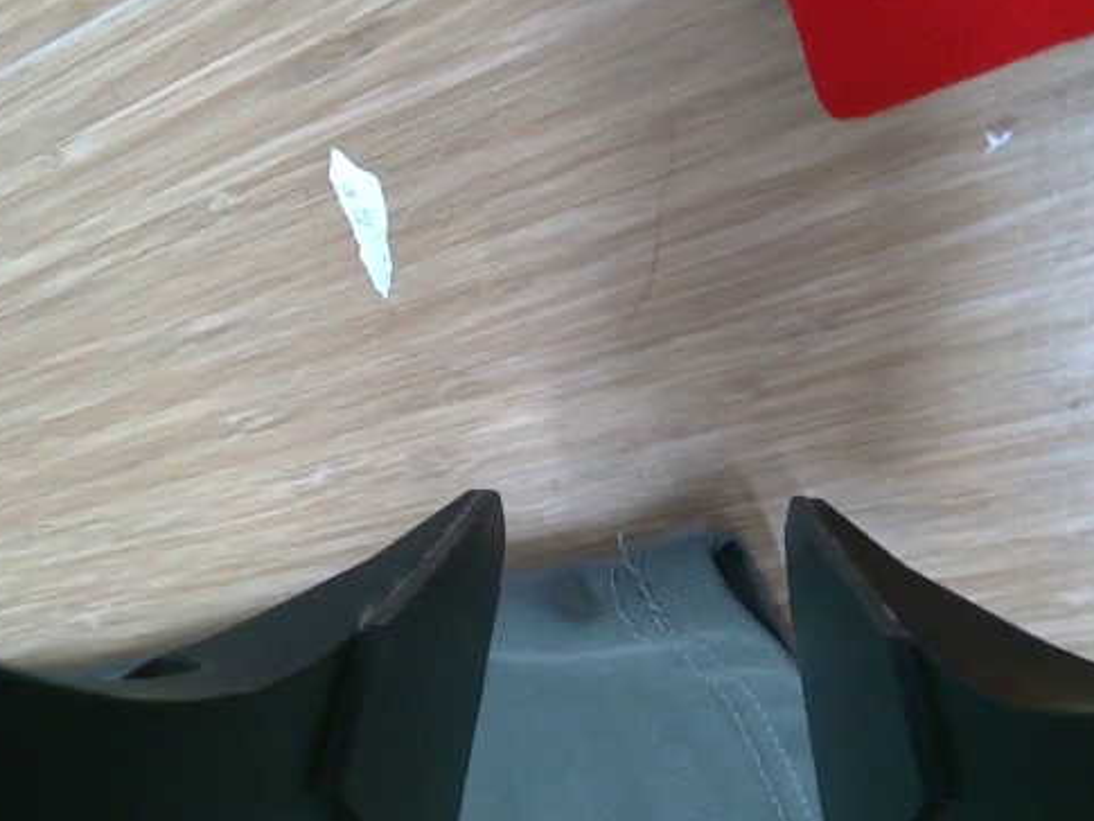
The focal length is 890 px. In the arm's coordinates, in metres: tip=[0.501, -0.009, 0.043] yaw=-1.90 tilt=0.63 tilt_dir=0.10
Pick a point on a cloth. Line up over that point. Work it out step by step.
Cloth: at (639, 810)
Going straight down, the gripper lands at: (678, 460)
Offset right in the image: about -0.008 m
Offset up in the image: about -0.091 m
Image right, in the arm's axes = (cos(yaw), sin(yaw)) = (cos(-1.90), sin(-1.90)) = (-0.323, -0.946)
Image up, in the arm's axes = (-sin(yaw), cos(yaw)) = (0.946, -0.323)
Move = offset right * image right + offset up * image up = -0.008 * (-0.323, -0.946) + (-0.091) * (0.946, -0.323) = (-0.084, 0.037) m
New position = tip + move = (0.501, -0.009) + (-0.084, 0.037) = (0.417, 0.028) m
Distance to move = sqrt((-0.084)^2 + 0.037^2) = 0.092 m
Lined up before the move (within 0.02 m)? 0.092 >= 0.02, so no
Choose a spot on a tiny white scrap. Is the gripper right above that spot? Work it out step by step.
Tiny white scrap: at (359, 190)
Going straight down, the gripper lands at: (678, 460)
Offset right in the image: about -0.064 m
Offset up in the image: about 0.049 m
Image right, in the arm's axes = (cos(yaw), sin(yaw)) = (cos(-1.90), sin(-1.90)) = (-0.323, -0.946)
Image up, in the arm's axes = (-sin(yaw), cos(yaw)) = (0.946, -0.323)
Move = offset right * image right + offset up * image up = -0.064 * (-0.323, -0.946) + 0.049 * (0.946, -0.323) = (0.067, 0.045) m
New position = tip + move = (0.501, -0.009) + (0.067, 0.045) = (0.568, 0.036) m
Distance to move = sqrt(0.067^2 + 0.045^2) = 0.081 m
Lined up (within 0.02 m)? 0.081 >= 0.02, so no
